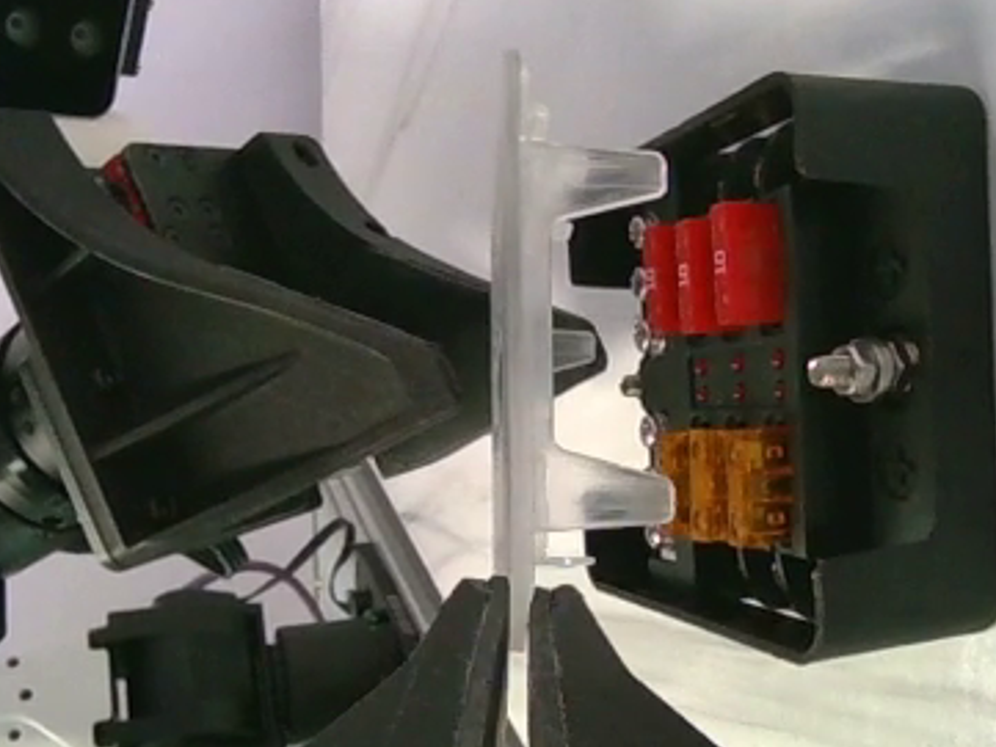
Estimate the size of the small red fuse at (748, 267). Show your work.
True size ≈ 1.9 cm
Edges: (745, 201), (751, 325)
Size in the image = √((751 - 745)² + (325 - 201)²) = 124 px
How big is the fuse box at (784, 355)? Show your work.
True size ≈ 8.5 cm
Edges: (774, 75), (796, 656)
Size in the image = √((796 - 774)² + (656 - 75)²) = 581 px
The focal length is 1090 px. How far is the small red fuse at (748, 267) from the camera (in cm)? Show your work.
Distance from the camera = focal length · true size / size in the image = 1090 · 1.9 / 124 = 16.7 cm
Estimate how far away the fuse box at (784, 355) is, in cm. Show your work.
Distance from the camera = focal length · true size / size in the image = 1090 · 8.5 / 581 = 15.9 cm
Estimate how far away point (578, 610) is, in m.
0.128
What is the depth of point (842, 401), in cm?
16.8
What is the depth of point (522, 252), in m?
0.146
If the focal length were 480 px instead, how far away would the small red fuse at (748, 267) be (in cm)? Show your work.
Distance from the camera = focal length · true size / size in the image = 480 · 1.9 / 124 = 7.4 cm
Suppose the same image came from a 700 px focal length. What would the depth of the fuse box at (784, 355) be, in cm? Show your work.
Distance from the camera = focal length · true size / size in the image = 700 · 8.5 / 581 = 10.2 cm
